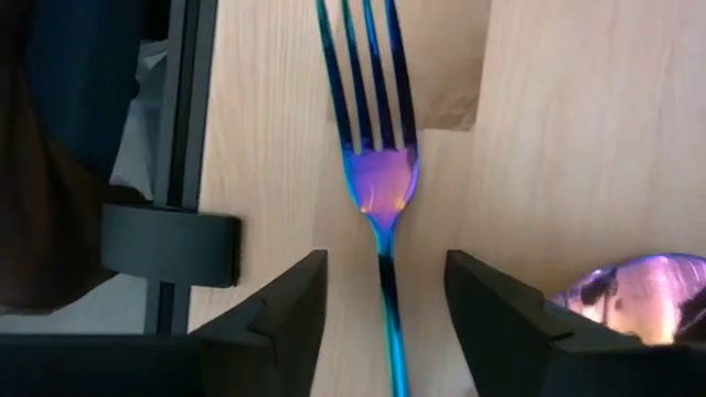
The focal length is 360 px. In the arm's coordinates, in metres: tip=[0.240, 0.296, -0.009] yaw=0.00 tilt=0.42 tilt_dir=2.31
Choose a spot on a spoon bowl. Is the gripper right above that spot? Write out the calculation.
Spoon bowl: pixel (639, 297)
Going straight down, the gripper lands at: (389, 260)
Gap right in the picture ≈ 0.063 m
Gap up in the picture ≈ -0.003 m
Picture right, in the arm's axes = (cos(yaw), sin(yaw)) = (cos(0.00), sin(0.00)) = (1.000, 0.000)
Picture up, in the arm's axes = (-sin(yaw), cos(yaw)) = (0.000, 1.000)
Move = gap right × picture right + gap up × picture up = 0.063 × (1.000, 0.000) + (-0.003) × (0.000, 1.000) = (0.063, -0.003) m
Goal = tip + move = (0.240, 0.296) + (0.063, -0.003) = (0.303, 0.293) m
Length of the move = √(0.063² + (-0.003)²) = 0.063 m
Lined up (within 0.02 m)? 0.063 ≥ 0.02, so no
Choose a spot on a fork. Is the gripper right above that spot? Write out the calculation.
Fork: pixel (375, 165)
Going straight down, the gripper lands at: (389, 260)
Gap right in the picture ≈ -0.002 m
Gap up in the picture ≈ 0.029 m
Picture right, in the arm's axes = (cos(yaw), sin(yaw)) = (cos(0.00), sin(0.00)) = (1.000, 0.000)
Picture up, in the arm's axes = (-sin(yaw), cos(yaw)) = (0.000, 1.000)
Move = gap right × picture right + gap up × picture up = -0.002 × (1.000, 0.000) + 0.029 × (0.000, 1.000) = (-0.002, 0.029) m
Goal = tip + move = (0.240, 0.296) + (-0.002, 0.029) = (0.238, 0.325) m
Length of the move = √((-0.002)² + 0.029²) = 0.029 m
Lined up (within 0.02 m)? 0.029 ≥ 0.02, so no
